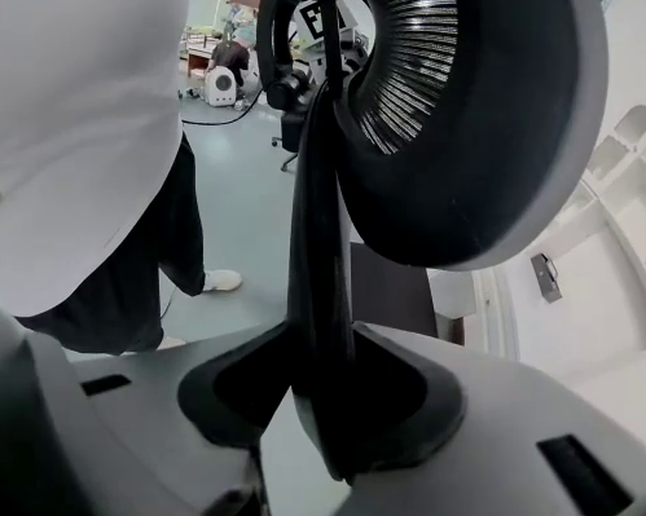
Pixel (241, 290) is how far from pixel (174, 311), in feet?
1.2 feet
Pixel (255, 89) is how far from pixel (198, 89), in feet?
2.4 feet
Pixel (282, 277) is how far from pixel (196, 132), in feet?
5.5 feet
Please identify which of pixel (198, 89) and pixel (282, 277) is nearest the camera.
pixel (282, 277)
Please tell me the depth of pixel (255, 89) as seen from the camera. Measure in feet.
6.2 feet
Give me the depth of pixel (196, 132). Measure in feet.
4.8 feet
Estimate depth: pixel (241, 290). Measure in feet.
3.4 feet
